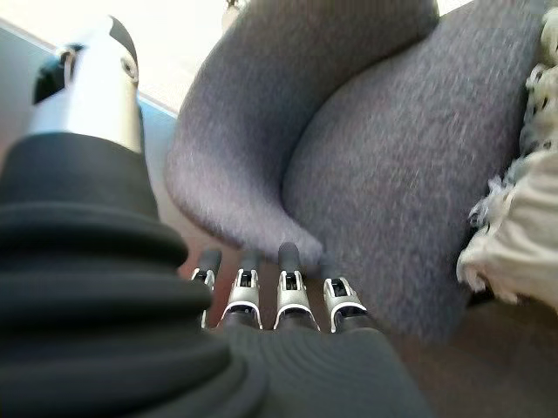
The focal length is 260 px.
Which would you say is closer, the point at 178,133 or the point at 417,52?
the point at 417,52

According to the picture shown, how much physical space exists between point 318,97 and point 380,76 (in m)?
0.234

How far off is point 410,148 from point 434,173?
7.2 cm

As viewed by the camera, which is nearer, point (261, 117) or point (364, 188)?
point (364, 188)

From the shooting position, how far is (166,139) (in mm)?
914

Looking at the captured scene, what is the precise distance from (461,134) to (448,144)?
20 millimetres

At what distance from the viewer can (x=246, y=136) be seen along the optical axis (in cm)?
80.2

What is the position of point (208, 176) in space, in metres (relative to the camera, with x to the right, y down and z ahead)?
(-0.122, -0.094, 0.670)

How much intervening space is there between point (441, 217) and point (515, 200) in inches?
3.30

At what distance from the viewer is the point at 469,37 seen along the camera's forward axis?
1.421 ft

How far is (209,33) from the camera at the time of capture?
5.150 feet

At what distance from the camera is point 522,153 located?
0.364 meters

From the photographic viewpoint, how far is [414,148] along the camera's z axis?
44.2 cm

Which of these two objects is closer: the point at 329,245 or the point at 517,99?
the point at 517,99

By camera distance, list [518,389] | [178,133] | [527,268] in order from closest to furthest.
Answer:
[527,268] < [518,389] < [178,133]

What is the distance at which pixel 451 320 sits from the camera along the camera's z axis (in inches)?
15.70

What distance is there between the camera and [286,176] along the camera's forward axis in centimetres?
81.0

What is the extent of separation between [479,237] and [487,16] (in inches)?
14.96

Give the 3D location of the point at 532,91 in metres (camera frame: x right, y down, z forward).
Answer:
(0.391, -0.172, 0.354)

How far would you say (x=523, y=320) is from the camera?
530 mm

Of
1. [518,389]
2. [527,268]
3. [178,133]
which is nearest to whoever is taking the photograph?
[527,268]

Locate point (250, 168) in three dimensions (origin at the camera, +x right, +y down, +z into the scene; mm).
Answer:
(-16, -130, 763)

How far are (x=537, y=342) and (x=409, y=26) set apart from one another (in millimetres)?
712
